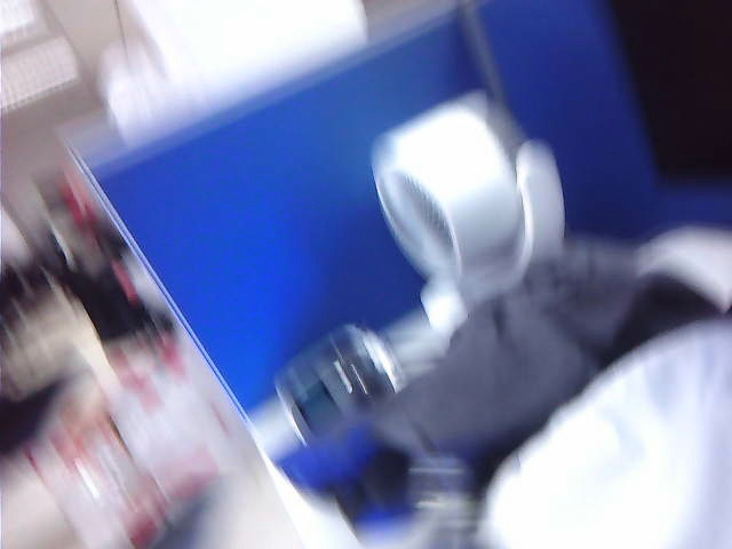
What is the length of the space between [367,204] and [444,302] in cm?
18.1

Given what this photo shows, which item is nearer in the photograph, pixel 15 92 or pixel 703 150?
pixel 703 150

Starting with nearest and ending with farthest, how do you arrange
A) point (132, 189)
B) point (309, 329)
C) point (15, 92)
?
point (132, 189) < point (309, 329) < point (15, 92)

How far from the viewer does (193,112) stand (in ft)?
2.07

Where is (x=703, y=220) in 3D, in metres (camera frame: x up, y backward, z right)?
(0.064, -0.630, 0.399)

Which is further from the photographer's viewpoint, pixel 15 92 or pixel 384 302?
pixel 15 92

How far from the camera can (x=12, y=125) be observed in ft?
7.88

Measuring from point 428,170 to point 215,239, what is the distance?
0.28 meters

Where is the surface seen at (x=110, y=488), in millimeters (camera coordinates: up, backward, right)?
(-730, -1764, -885)

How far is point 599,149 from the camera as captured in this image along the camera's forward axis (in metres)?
0.70

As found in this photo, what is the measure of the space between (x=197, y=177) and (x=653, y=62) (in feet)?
1.62

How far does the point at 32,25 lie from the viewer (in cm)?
233.3

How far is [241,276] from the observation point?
26.91 inches

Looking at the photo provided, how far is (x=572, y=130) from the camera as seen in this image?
0.72 m

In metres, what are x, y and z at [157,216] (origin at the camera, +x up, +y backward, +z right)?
(0.067, -0.622, -0.257)

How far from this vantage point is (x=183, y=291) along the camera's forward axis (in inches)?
25.63

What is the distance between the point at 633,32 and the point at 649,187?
0.29 meters

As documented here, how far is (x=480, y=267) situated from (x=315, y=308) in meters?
0.24

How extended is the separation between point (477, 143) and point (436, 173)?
0.199ft

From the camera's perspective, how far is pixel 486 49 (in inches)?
30.41

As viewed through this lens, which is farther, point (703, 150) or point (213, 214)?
point (213, 214)

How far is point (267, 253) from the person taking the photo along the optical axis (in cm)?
69.4

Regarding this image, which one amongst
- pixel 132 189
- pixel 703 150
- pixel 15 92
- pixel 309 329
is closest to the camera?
pixel 703 150
